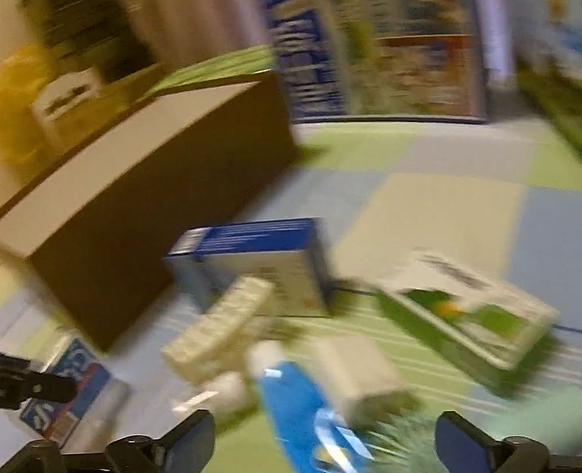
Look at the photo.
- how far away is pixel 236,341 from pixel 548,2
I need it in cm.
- 46 cm
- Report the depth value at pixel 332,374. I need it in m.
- 0.23 m
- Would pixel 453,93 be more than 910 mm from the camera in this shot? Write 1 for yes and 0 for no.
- 0
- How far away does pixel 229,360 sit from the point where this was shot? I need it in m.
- 0.28 m
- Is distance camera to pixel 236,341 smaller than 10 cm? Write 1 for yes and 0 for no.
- 0
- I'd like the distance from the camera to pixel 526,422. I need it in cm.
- 18 cm
